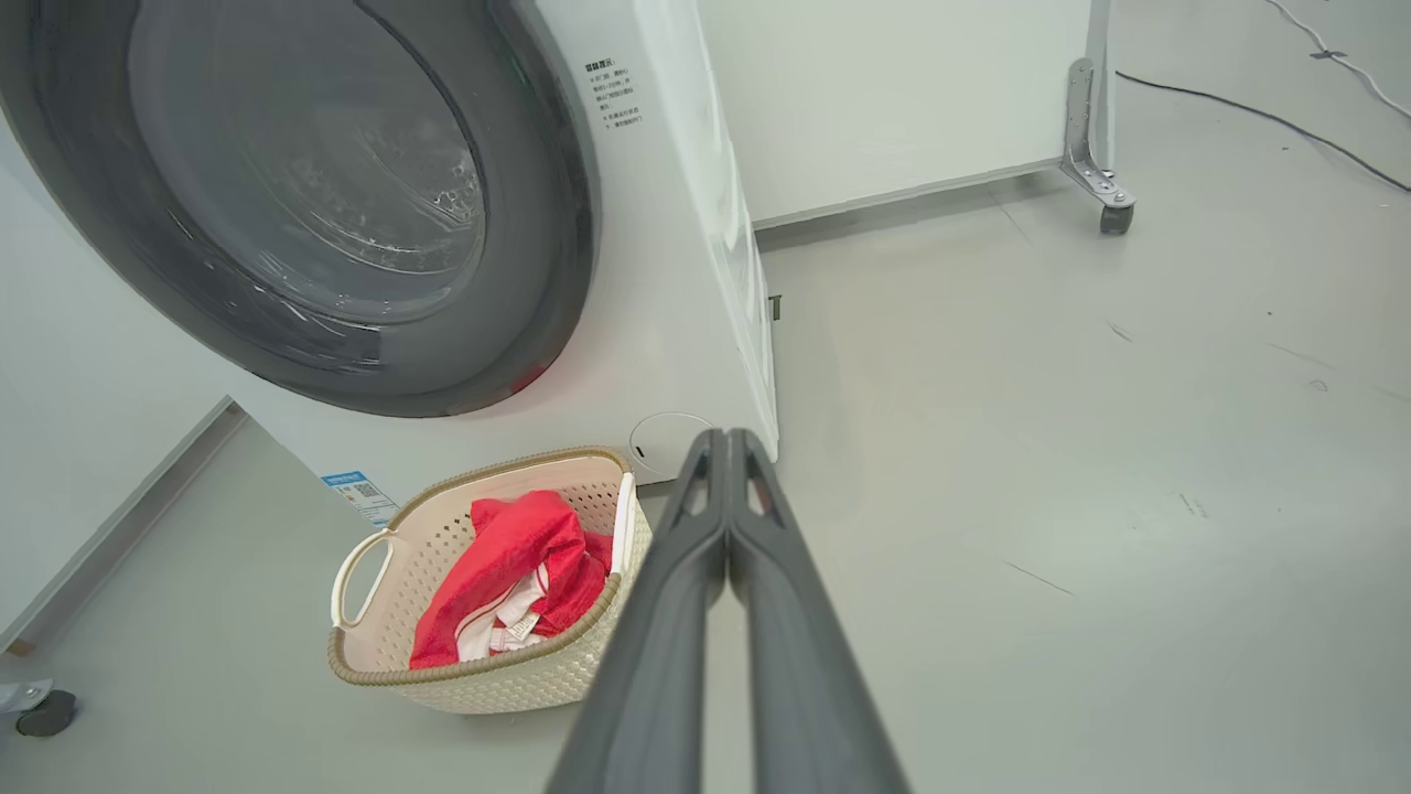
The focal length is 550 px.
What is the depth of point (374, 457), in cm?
65.1
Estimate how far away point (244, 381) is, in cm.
57.8
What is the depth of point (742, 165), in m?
1.002
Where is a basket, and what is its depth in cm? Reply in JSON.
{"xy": [536, 676], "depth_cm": 43.8}
